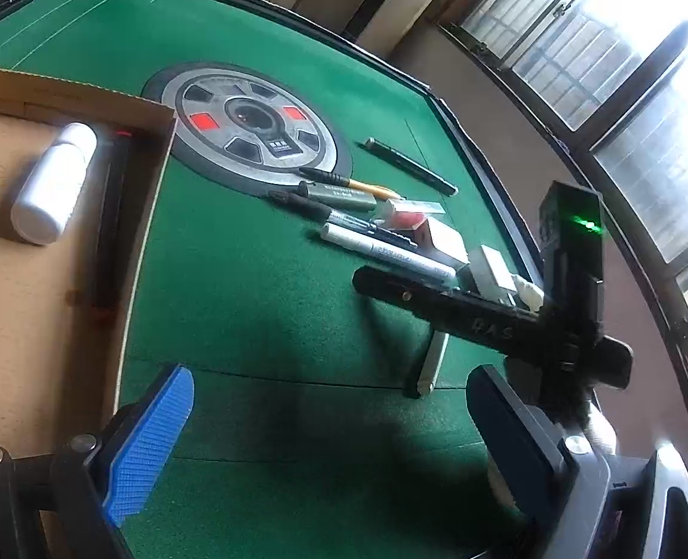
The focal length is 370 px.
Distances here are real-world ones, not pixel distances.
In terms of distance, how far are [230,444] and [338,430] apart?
67 mm

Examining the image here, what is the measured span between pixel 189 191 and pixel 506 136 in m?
1.443

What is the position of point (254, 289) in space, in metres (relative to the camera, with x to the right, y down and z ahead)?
(-0.057, 0.007, 0.230)

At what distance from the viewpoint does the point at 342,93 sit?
499mm

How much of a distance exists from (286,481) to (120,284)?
0.138 metres

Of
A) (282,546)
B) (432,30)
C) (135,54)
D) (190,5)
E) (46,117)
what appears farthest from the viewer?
(432,30)

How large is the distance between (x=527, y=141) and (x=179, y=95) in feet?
4.407

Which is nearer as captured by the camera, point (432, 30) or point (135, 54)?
point (135, 54)

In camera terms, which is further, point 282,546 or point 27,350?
point 282,546

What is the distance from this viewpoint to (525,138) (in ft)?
4.094

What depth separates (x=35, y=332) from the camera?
13.2 centimetres

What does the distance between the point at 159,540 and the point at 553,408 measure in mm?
206

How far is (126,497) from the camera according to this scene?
0.062 meters

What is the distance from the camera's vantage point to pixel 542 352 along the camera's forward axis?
16.3cm

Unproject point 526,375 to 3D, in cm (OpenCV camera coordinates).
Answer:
(10.2, 5.5, 18.3)

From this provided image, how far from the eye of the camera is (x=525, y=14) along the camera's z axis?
1.498m

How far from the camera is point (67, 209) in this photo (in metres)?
0.147

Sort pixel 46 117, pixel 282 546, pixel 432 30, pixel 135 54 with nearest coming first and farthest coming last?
pixel 282 546 < pixel 46 117 < pixel 135 54 < pixel 432 30

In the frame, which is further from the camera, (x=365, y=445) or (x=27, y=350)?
(x=365, y=445)

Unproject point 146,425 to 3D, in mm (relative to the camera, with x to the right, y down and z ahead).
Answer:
(-50, 38, 79)

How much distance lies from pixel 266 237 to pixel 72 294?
14.2 cm

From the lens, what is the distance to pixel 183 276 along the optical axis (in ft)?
0.675

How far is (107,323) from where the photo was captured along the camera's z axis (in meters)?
0.159
